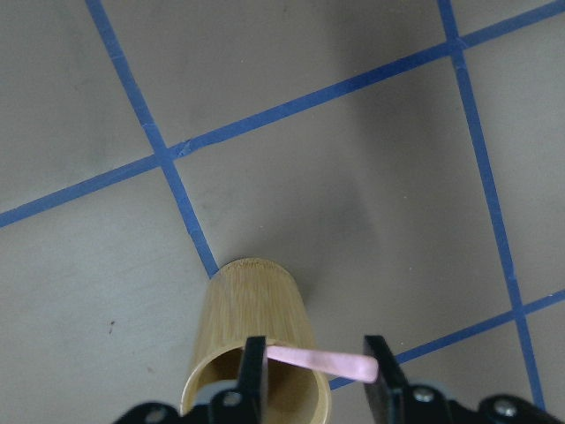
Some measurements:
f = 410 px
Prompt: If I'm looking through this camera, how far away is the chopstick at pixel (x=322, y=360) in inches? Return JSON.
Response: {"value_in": 5.9}

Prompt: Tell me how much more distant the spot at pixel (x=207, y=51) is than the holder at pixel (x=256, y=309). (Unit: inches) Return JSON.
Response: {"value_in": 2.0}

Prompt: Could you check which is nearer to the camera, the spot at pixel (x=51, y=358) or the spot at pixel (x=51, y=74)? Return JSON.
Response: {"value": "spot at pixel (x=51, y=74)"}

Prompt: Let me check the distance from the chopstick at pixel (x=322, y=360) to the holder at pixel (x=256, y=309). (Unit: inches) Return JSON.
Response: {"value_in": 4.0}

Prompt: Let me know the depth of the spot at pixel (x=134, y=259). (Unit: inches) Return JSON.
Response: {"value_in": 12.8}

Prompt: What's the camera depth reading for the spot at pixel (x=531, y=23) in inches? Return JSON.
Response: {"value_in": 12.3}

